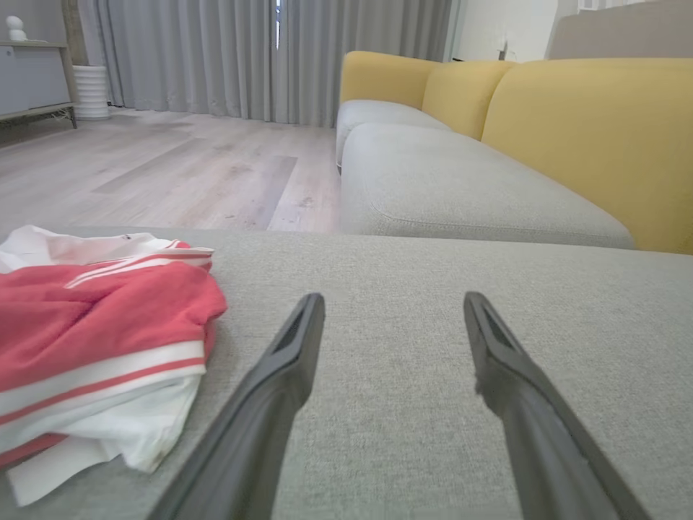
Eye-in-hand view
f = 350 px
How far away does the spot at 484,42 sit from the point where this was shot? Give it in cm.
Estimated at 233.2 cm.
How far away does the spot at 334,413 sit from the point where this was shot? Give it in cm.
Estimated at 18.6 cm.
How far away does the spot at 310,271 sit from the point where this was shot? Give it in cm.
Estimated at 31.6 cm.
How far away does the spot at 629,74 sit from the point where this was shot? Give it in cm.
Estimated at 76.0 cm.
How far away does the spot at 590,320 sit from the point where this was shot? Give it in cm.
Estimated at 26.5 cm.
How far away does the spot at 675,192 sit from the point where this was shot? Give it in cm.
Estimated at 60.0 cm.
